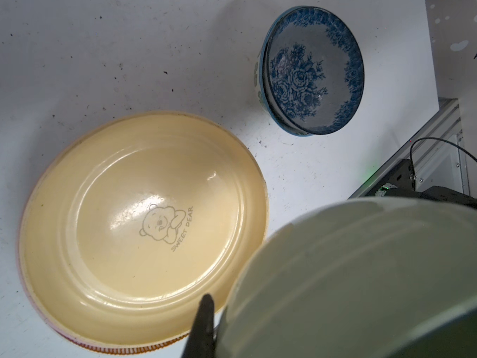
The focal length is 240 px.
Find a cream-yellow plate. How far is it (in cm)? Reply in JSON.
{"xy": [144, 223], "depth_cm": 21.4}
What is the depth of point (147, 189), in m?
0.207
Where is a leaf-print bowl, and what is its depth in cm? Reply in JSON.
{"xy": [311, 63], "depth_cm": 28.2}
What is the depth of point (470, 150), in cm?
55.0
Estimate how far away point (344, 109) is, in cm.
26.1
